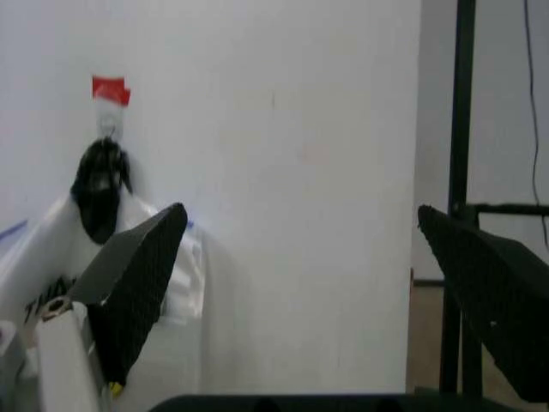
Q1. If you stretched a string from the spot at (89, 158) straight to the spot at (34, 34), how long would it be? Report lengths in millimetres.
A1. 177 millimetres.

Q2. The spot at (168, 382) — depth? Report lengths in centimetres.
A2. 39.9 centimetres.

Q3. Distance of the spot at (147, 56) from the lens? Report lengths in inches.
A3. 17.4 inches.

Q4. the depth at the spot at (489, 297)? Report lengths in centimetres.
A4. 8.5 centimetres.

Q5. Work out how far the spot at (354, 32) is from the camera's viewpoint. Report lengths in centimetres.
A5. 46.5 centimetres.

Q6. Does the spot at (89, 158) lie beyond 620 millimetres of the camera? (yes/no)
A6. No.

